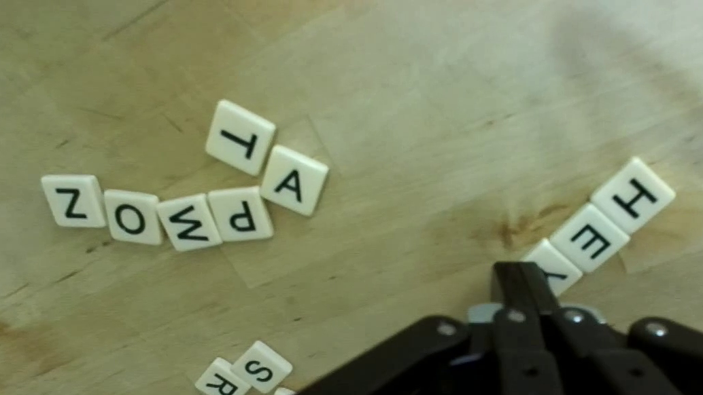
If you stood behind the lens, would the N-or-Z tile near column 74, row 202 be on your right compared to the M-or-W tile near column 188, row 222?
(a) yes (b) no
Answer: b
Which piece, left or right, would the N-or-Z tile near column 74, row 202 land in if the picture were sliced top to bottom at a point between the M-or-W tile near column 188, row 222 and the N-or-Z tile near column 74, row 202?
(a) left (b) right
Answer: a
